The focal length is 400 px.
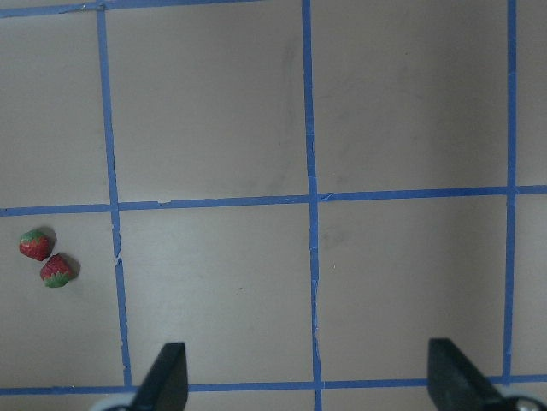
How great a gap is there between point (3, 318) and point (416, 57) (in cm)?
60.3

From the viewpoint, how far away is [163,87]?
1.548ft

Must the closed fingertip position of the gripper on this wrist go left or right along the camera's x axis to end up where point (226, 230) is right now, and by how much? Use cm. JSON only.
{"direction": "left", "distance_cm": 7.1}

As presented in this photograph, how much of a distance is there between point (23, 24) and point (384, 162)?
0.460m

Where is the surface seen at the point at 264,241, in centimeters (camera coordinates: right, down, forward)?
(-1.2, 4.3, 48.8)

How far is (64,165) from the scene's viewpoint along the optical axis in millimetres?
484

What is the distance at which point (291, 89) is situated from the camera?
46.8 cm

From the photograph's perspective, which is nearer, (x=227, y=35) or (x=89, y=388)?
(x=227, y=35)

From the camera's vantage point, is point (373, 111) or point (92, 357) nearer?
point (373, 111)

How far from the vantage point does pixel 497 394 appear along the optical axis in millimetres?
112

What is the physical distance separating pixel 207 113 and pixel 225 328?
0.873ft

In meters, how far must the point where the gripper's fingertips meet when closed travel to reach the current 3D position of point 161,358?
0.058

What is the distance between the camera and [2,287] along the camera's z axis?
501 mm

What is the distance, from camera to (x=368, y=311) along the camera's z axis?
1.617 feet

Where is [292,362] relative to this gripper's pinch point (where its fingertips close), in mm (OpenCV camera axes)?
(11, 139, 342)

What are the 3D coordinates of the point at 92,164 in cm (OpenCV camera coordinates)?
(-22.2, -5.1, 48.3)

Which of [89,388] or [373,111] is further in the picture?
[89,388]

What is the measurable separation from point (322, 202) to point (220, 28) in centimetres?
23.7

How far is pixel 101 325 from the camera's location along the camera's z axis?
0.503 metres

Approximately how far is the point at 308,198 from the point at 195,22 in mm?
245

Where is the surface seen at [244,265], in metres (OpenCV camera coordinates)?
(-0.038, 0.072, 0.491)

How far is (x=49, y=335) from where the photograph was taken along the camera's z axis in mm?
505

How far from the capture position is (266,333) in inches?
19.65

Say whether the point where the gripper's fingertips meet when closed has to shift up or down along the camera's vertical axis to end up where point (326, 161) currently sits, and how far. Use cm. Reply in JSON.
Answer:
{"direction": "up", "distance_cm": 11.2}

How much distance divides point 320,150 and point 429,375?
0.355 meters
